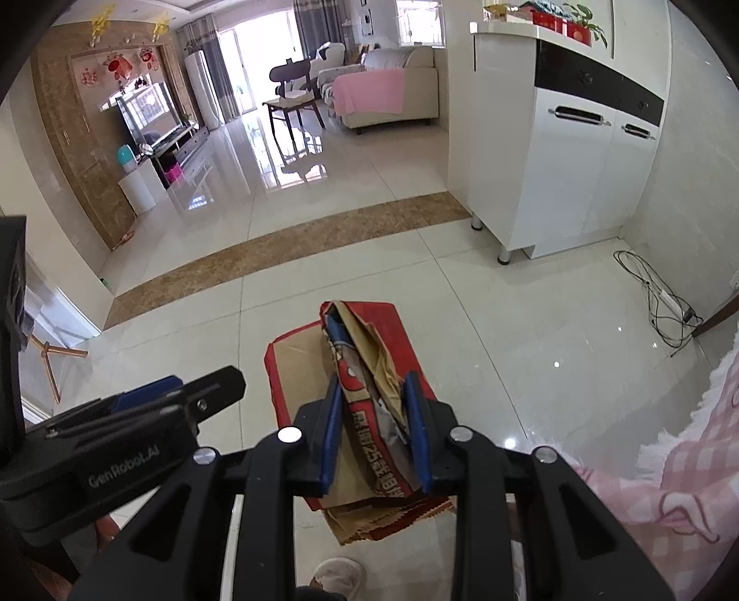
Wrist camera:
Between the spot at pixel (571, 370) and the spot at pixel (287, 276), what's closest to the camera?
Answer:
The spot at pixel (571, 370).
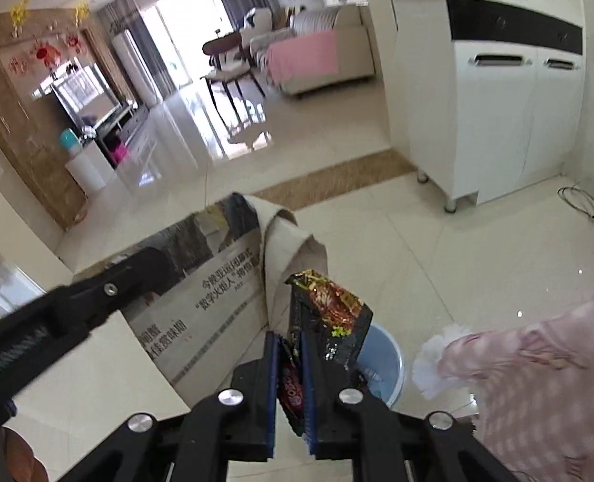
Between the pale blue plastic bin seen at (381, 367) and the spot at pixel (406, 59), what's closest to the camera?
Answer:
The pale blue plastic bin seen at (381, 367).
